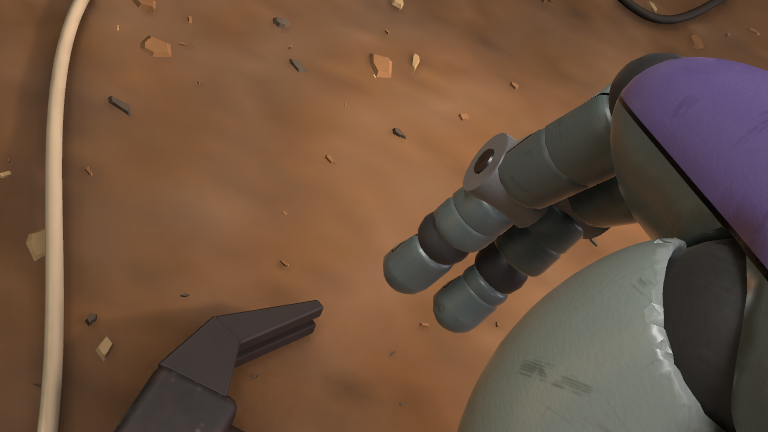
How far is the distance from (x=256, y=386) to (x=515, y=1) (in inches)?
12.31

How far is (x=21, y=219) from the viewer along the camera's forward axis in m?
0.29

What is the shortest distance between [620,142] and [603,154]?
0.080 feet

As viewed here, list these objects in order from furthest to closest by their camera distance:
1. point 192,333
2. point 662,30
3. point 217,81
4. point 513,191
point 662,30
point 217,81
point 192,333
point 513,191

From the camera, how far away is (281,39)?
392mm

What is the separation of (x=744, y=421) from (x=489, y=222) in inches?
3.85

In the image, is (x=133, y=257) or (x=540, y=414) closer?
(x=540, y=414)

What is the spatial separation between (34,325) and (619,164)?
23.4cm

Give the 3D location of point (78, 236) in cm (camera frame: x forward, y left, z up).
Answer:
(29.6, 12.3, -0.8)

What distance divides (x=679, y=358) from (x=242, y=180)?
10.71 inches

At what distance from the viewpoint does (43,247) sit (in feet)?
0.94

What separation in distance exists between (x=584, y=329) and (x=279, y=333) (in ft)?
0.67

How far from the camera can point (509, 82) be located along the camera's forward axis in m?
0.43

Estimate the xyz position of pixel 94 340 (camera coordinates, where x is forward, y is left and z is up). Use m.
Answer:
(0.271, 0.106, -0.046)

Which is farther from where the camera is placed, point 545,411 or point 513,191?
point 513,191

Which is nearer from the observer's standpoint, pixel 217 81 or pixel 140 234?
pixel 140 234

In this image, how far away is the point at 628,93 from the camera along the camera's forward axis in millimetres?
117

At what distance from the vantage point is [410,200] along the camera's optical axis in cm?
35.2

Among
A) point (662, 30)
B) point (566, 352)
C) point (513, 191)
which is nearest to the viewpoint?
point (566, 352)

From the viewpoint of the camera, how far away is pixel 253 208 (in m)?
0.32

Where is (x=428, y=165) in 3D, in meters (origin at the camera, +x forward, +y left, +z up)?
(0.368, -0.022, 0.025)

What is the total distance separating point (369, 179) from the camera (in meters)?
0.35

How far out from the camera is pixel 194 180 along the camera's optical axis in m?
0.32
